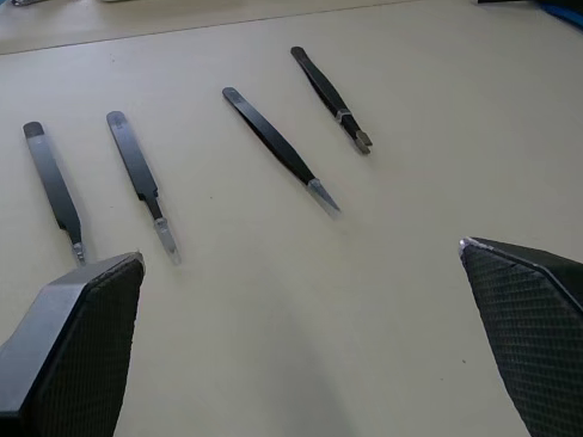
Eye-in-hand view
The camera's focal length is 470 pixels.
Camera-to-point (258, 159) range?
1. 47cm 2. 24cm 3. 12cm
2.

Could you work out the distance between point (258, 159) and point (372, 317)?
1. 10cm 2. 6cm 3. 3cm
1.

How far away does point (184, 5) sit from the point where this was shot?
1. 4cm 2. 17cm 3. 35cm 4. 8cm
3.

Depth estimate for point (80, 299), please.
1. 7cm 2. 13cm 3. 24cm 4. 4cm
1.

distance from camera to point (372, 317)?
1. 9cm 2. 37cm 3. 18cm
3.

What's the depth of point (315, 49) in this frame?
1. 32cm 2. 56cm 3. 19cm 4. 97cm
1.

